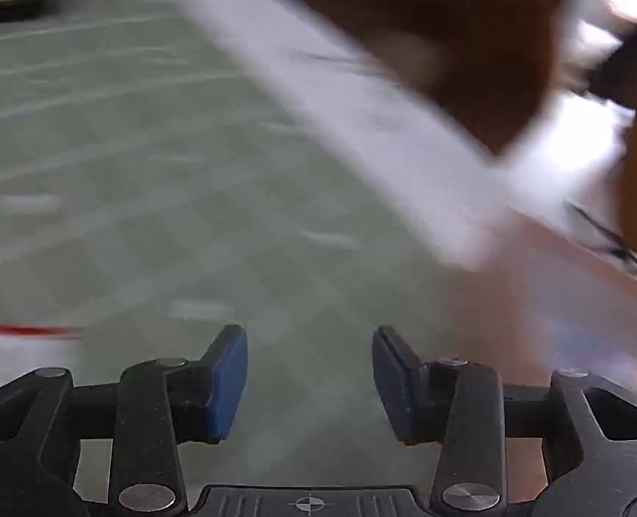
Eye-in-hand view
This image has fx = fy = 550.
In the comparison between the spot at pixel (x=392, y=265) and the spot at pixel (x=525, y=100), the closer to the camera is the spot at pixel (x=392, y=265).
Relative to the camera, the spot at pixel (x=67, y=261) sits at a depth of 23.9 cm.
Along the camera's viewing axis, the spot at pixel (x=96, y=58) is 34.1 cm out.
